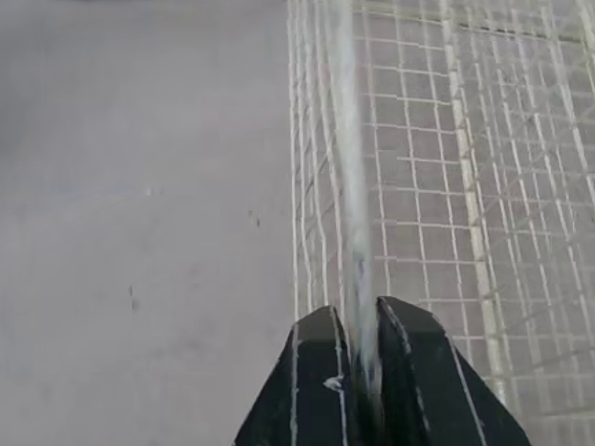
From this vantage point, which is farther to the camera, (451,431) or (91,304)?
(91,304)

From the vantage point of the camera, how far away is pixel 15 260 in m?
0.17

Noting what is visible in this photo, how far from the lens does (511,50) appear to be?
243 millimetres

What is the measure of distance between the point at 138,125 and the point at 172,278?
60 millimetres

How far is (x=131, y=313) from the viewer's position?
0.17 meters

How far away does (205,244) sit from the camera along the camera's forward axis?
0.19 m

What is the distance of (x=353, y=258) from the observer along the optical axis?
84 millimetres

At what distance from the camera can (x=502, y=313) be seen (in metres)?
0.20

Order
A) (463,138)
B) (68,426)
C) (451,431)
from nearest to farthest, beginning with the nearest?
(451,431) < (68,426) < (463,138)

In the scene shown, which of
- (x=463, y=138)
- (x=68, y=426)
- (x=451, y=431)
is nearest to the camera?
(x=451, y=431)

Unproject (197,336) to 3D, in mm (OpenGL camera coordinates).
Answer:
(-33, -37, -174)

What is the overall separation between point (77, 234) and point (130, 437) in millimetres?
69

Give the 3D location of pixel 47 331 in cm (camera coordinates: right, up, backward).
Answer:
(-7.9, -3.4, -16.8)

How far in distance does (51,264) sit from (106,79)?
0.07 meters

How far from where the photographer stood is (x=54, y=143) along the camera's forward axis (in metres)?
0.19

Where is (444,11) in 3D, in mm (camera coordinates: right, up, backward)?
(66, 95, -248)

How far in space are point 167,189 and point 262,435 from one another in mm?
142

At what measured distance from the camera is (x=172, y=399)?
0.17 metres

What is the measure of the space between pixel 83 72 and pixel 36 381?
0.11 metres

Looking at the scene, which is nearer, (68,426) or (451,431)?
(451,431)

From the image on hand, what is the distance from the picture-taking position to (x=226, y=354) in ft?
0.57

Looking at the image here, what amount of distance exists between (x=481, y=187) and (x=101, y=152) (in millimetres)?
146

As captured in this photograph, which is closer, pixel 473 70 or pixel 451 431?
pixel 451 431
